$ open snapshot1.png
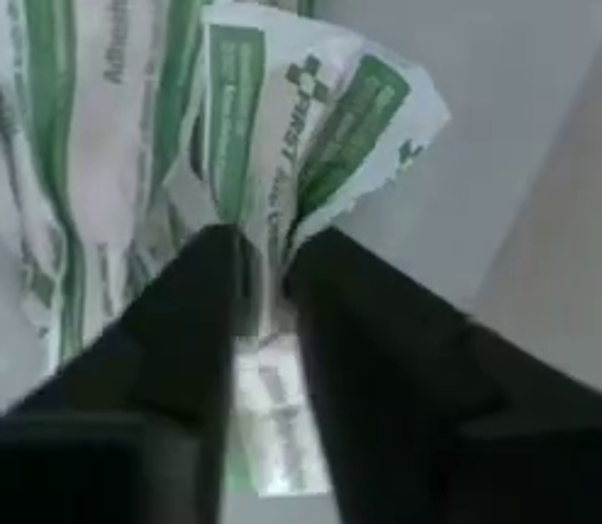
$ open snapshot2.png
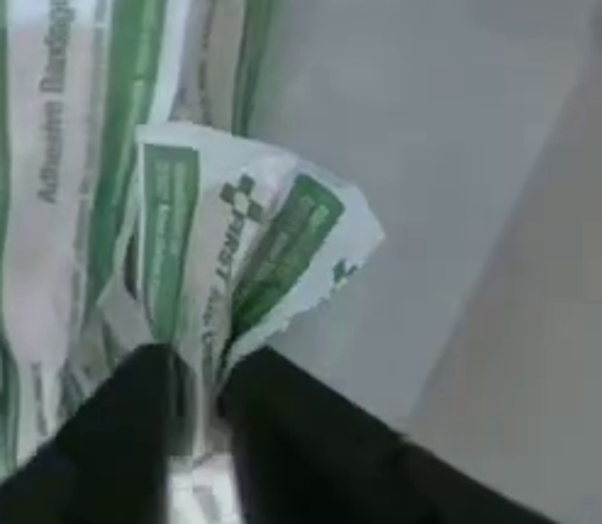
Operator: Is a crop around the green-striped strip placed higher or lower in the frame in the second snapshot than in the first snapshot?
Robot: lower
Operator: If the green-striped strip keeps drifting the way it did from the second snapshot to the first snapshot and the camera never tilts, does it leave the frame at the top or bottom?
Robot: top
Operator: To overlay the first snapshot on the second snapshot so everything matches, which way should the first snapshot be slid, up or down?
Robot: down
